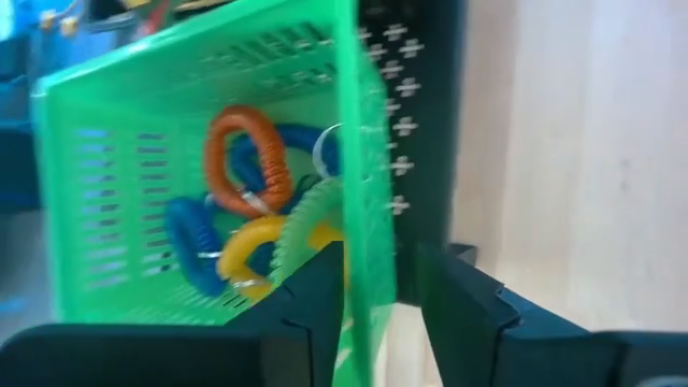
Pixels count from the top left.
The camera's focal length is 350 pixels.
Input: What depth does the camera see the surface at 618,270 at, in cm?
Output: About 23.1 cm.
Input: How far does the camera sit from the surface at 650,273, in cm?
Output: About 22.3 cm.
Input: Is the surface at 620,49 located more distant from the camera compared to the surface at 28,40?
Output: No.
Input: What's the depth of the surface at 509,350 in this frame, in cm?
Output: About 5.6 cm.
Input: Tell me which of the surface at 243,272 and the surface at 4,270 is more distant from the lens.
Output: The surface at 4,270.
